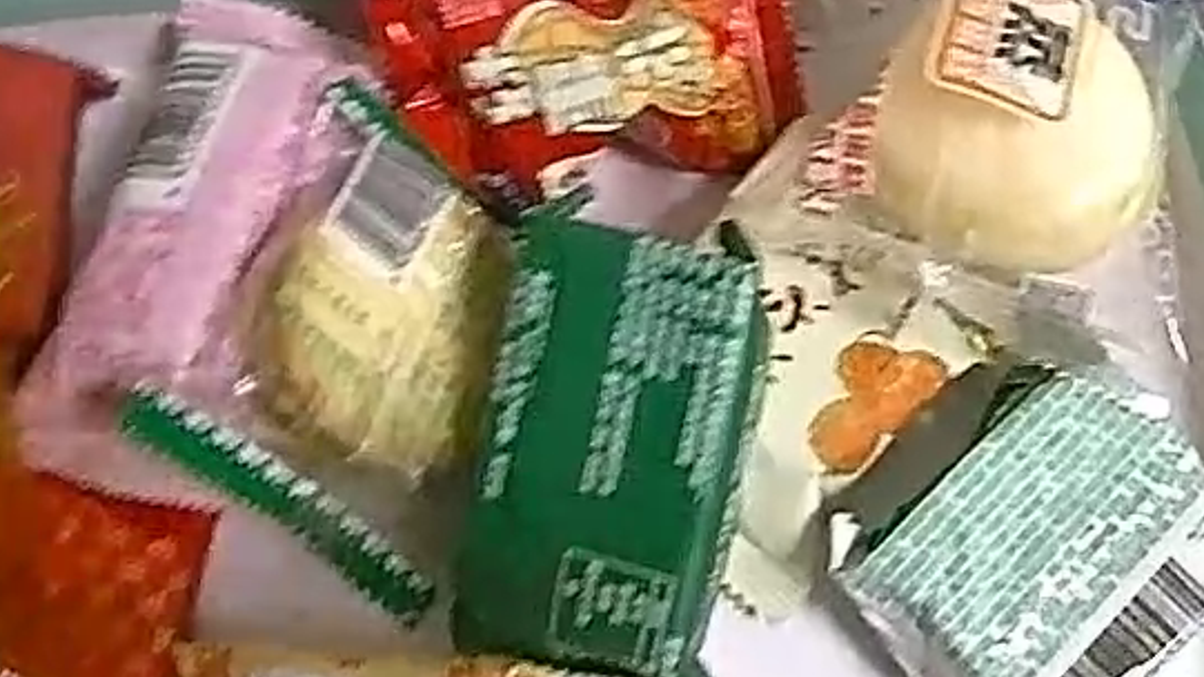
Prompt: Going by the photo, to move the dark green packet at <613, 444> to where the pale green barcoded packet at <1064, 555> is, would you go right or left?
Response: Right.

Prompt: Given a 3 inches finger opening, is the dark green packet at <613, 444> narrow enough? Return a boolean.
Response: True

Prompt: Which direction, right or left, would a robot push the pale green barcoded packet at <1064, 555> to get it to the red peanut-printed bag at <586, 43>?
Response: Left.

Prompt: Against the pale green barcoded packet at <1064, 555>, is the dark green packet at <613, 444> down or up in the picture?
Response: Up.

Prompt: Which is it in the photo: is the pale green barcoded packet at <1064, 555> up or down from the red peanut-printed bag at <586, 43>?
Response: Down.

